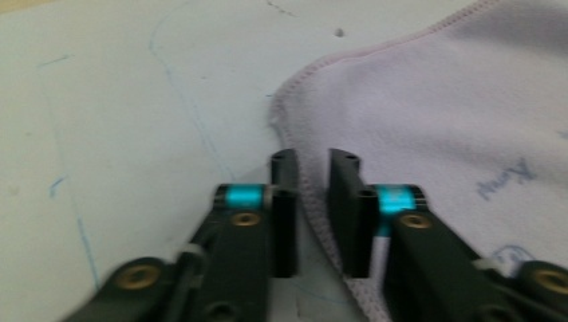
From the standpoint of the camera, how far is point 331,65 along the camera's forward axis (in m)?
0.13

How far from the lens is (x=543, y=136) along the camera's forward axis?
11.4 centimetres

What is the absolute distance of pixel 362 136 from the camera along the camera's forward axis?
0.364 ft

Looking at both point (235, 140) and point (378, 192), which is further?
point (235, 140)

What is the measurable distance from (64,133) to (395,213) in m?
0.13

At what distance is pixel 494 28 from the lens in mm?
157

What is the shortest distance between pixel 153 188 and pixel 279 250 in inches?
2.43

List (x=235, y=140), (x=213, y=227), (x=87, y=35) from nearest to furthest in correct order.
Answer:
(x=213, y=227) → (x=235, y=140) → (x=87, y=35)

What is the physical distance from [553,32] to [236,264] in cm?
19.8

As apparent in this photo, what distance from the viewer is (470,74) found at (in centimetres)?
13.9

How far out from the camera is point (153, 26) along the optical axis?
0.511ft

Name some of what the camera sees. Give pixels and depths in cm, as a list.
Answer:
- stitched hem (310,195): 9.5 cm

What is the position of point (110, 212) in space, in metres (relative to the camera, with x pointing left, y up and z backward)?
(0.064, -0.019, -0.107)

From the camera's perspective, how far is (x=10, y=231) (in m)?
0.10

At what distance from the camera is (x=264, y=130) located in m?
0.12

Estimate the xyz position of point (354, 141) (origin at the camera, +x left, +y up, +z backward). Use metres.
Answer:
(-0.026, 0.007, -0.109)

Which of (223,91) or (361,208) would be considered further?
(223,91)

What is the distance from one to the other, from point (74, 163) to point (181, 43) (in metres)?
0.08
